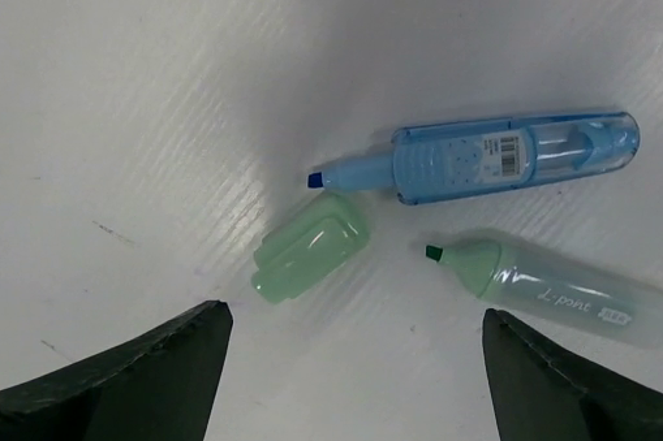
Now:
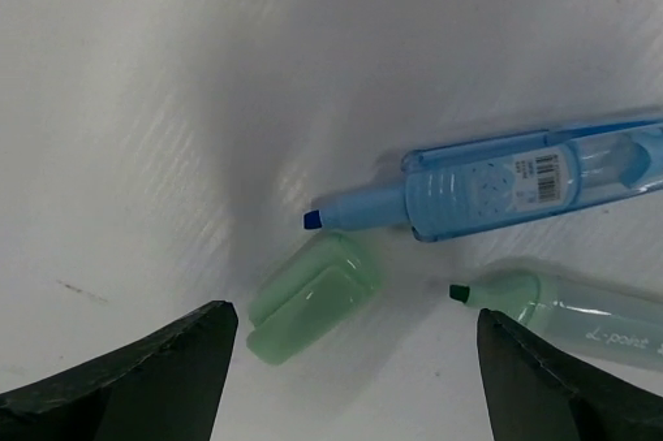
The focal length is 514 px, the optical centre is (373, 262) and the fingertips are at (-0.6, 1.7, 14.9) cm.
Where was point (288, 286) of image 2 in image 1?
[289, 236]
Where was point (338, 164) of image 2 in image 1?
[340, 134]
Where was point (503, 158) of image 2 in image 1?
[474, 136]
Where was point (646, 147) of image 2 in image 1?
[590, 137]
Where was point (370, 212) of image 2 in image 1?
[364, 176]
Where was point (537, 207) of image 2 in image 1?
[500, 180]
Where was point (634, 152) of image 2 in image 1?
[581, 140]
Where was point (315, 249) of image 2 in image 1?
[316, 206]
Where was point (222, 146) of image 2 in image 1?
[246, 113]
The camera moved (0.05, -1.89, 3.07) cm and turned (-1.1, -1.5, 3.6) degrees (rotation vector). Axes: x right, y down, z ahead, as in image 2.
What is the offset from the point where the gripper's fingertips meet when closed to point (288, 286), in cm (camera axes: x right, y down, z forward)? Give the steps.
In image 1: (289, 236)
Lens distortion: small
Without the rotation = (289, 236) rotated by (1.1, 1.5, -3.6) degrees = (301, 231)
Disparity in y = 231 − 286 = -55 px
Pixels from centre = 231 − 262 = -31 px
Depth = (focal length × move down − pixels from centre × move ahead) ÷ disparity = (514 × (-1.89) − (-31) × 3.07) ÷ (-55) = (-971.46 − (-95.17)) ÷ (-55) = -876.29 ÷ (-55) = 15.9 cm
Right of the camera = (x − centre x) × depth ÷ focal length = (288 − 373) × 15.9 ÷ 514 = -2.6 cm
Down from the camera = (y − centre y) × depth ÷ focal length = (286 − 262) × 15.9 ÷ 514 = 0.7 cm
From the fingertips = (right, down, depth) − fingertips = (-2.6, 0.7, 15.9) − (-0.6, 1.7, 14.9) = (-2.0, -1.0, 1.0) cm
Between the fingers? maybe
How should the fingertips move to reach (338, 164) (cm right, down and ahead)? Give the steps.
In image 1: (340, 134)
Lens distortion: small
Without the rotation = (340, 134) rotated by (1.1, 1.5, -3.6) degrees = (345, 126)
Disparity in y = 126 − 164 = -38 px
Pixels from centre = 126 − 262 = -136 px
Depth = (focal length × move down − pixels from centre × move ahead) ÷ disparity = (514 × (-1.89) − (-136) × 3.07) ÷ (-38) = (-971.46 − (-417.52)) ÷ (-38) = -553.94 ÷ (-38) = 14.6 cm
Right of the camera = (x − centre x) × depth ÷ focal length = (338 − 373) × 14.6 ÷ 514 = -1.0 cm
Down from the camera = (y − centre y) × depth ÷ focal length = (164 − 262) × 14.6 ÷ 514 = -2.8 cm
From the fingertips = (right, down, depth) − fingertips = (-1.0, -2.8, 14.6) − (-0.6, 1.7, 14.9) = (-0.4, -4.5, -0.3) cm
Between the fingers? no
